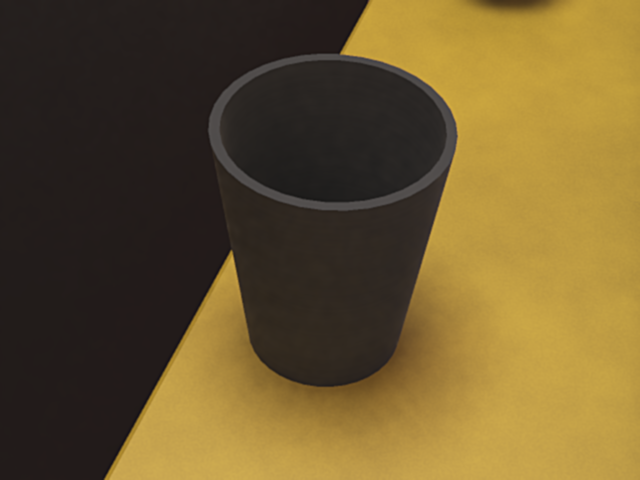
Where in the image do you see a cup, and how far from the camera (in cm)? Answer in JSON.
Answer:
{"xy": [329, 254], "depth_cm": 35.8}

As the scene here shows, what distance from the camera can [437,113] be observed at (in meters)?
0.378

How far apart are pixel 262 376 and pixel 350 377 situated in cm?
2.7

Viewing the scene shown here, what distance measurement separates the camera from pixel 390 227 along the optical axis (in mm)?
355

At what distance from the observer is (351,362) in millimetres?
400

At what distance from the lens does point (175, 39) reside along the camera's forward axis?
4.121 ft

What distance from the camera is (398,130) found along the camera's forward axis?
39.7 centimetres

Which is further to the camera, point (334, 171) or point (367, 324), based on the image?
point (334, 171)

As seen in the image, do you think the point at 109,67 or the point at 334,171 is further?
the point at 109,67

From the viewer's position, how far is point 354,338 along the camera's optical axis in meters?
0.390

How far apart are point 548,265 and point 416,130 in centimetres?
8.7

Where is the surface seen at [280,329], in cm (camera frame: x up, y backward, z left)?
(-2.6, -39.1, 1.2)

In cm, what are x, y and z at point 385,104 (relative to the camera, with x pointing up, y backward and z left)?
(4.0, -39.5, -1.9)

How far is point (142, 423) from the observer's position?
396 mm

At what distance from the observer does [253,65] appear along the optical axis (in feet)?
4.986

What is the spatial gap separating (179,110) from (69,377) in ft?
0.951

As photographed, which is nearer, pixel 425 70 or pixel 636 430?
pixel 636 430

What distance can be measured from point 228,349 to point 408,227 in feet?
0.285
